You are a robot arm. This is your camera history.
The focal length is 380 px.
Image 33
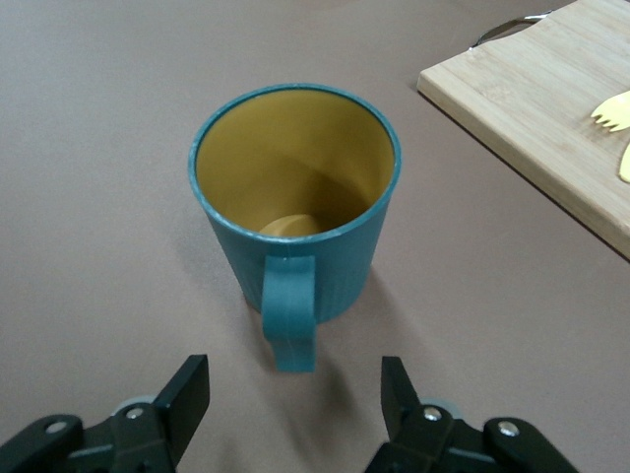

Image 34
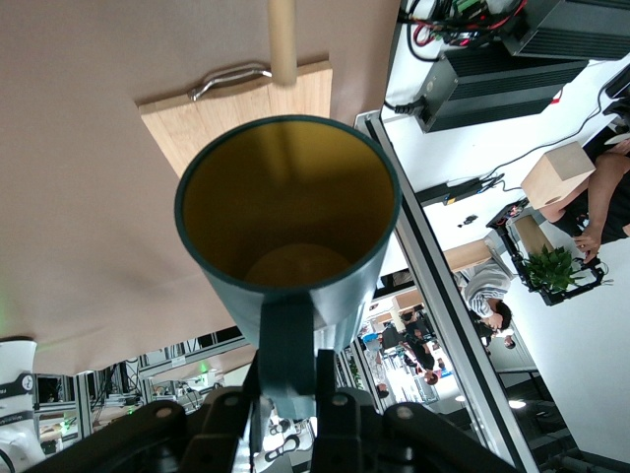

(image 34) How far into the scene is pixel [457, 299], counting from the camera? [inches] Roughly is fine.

Roughly 20 inches from the viewpoint.

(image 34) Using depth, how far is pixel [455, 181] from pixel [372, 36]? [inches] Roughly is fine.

Close to 25 inches.

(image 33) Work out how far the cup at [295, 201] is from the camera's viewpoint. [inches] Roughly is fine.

Maybe 9 inches.

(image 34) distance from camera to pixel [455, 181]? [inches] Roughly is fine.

I'd say 40 inches.

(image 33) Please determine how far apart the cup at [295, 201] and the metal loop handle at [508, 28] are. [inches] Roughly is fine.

It comes to 12 inches.

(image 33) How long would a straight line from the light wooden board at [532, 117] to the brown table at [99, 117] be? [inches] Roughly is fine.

Around 13 inches.

